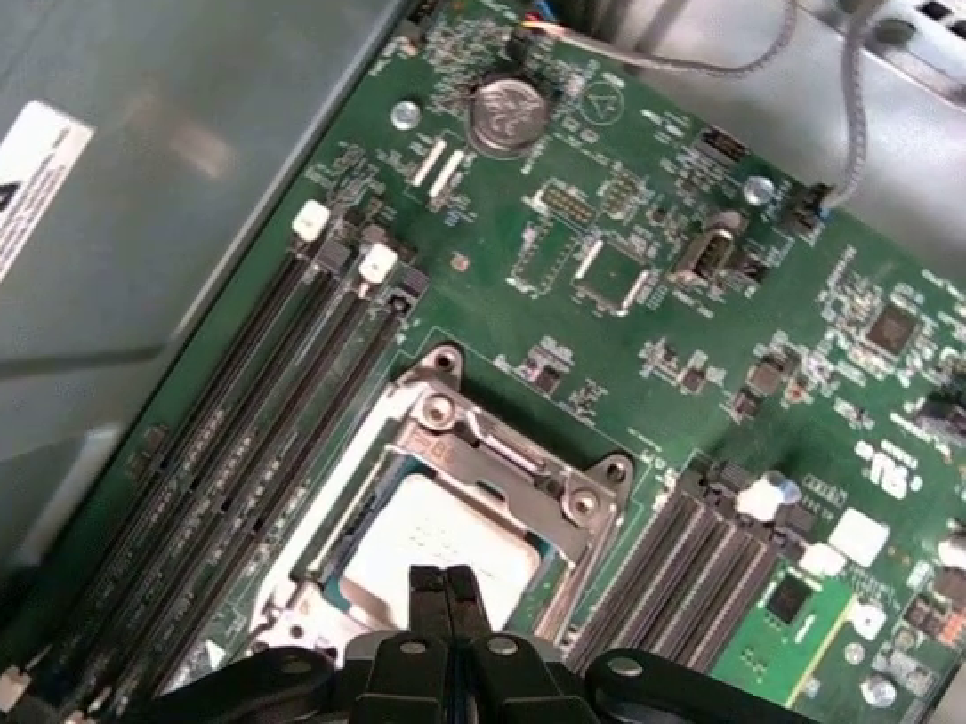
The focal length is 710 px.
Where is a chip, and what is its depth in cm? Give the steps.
Location: (892, 331)
Edges: (880, 349), (904, 309)
Apparent size = sqrt((904 - 880)^2 + (349 - 309)^2) = 47 px
Actual size ≈ 1.3 cm
Depth = focal length * actual size / apparent size = 710 * 1.3 / 47 = 19.6 cm
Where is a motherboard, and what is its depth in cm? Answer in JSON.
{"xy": [536, 337], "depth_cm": 19.5}
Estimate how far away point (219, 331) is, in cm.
19.6
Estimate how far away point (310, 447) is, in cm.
19.0
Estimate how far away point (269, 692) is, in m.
0.094
